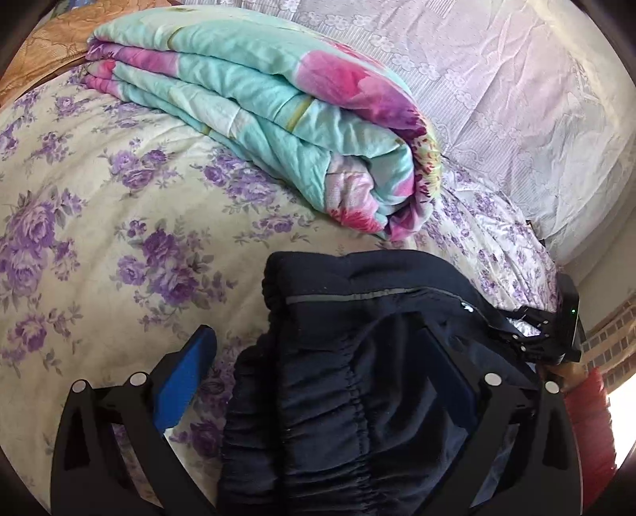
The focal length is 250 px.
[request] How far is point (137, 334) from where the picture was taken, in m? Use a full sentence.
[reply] Point (137, 334) is at a depth of 0.081 m.
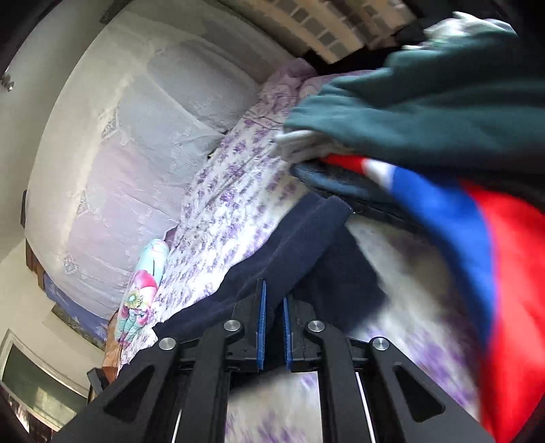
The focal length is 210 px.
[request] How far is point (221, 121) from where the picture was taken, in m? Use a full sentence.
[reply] Point (221, 121) is at a depth of 0.687 m.
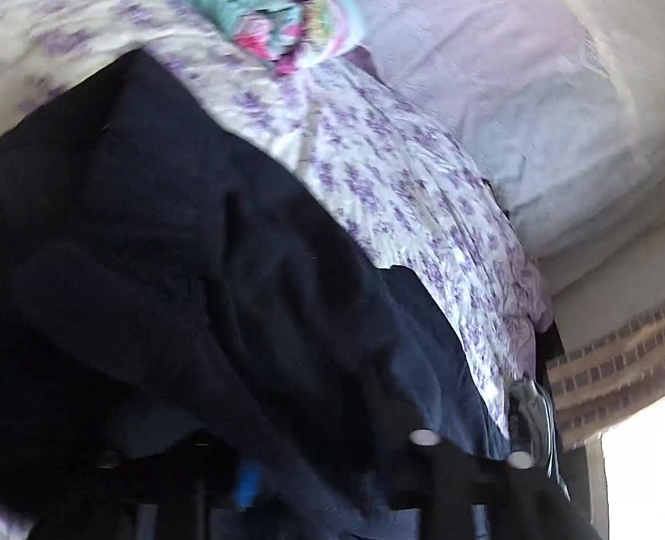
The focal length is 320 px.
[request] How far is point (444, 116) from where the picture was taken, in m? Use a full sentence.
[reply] Point (444, 116) is at a depth of 0.679 m.
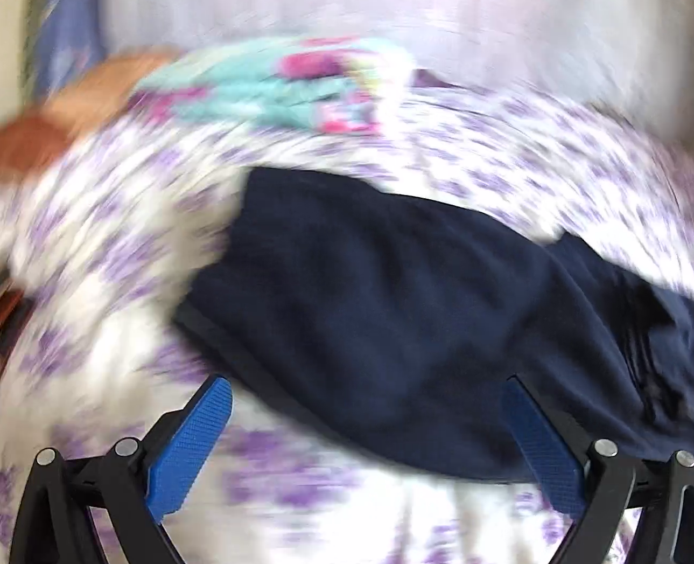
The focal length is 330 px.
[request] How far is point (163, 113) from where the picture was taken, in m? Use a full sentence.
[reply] Point (163, 113) is at a depth of 0.431 m.
